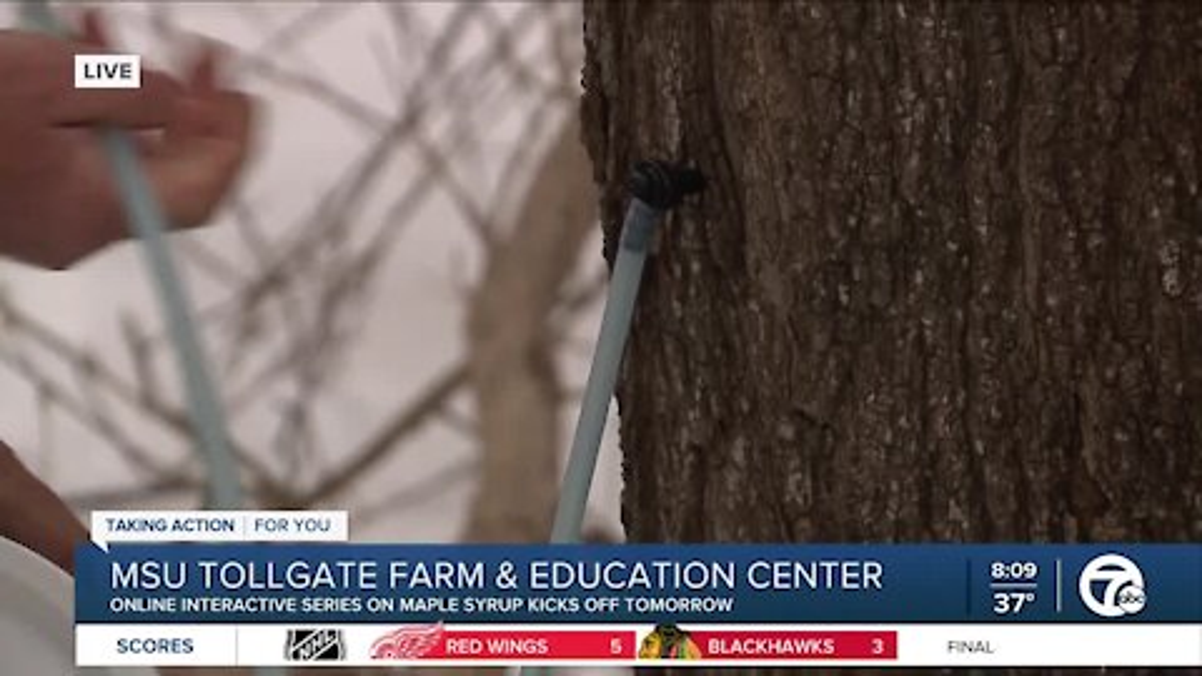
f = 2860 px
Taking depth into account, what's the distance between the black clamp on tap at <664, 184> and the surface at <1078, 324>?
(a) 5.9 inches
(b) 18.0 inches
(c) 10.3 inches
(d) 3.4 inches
(a)
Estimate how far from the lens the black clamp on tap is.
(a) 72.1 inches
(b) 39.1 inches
(b)
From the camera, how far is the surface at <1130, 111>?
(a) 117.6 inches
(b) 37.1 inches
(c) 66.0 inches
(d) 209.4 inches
(b)
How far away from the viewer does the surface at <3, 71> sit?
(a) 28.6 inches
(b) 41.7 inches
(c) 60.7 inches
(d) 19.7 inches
(b)
